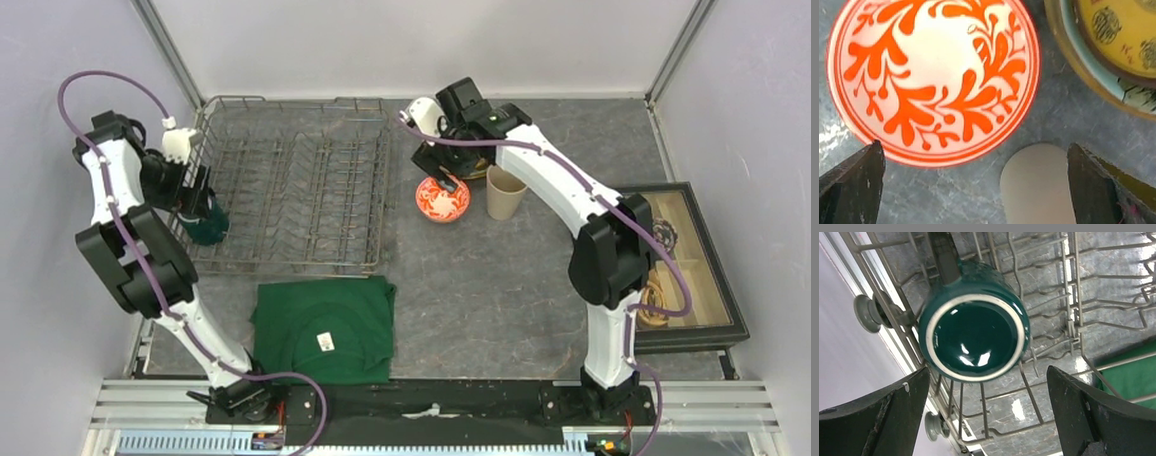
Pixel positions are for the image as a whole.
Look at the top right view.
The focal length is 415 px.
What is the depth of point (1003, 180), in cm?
30.3
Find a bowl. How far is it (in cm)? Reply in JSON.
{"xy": [932, 63], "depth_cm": 26.6}
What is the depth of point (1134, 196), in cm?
9.5
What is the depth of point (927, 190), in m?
0.308
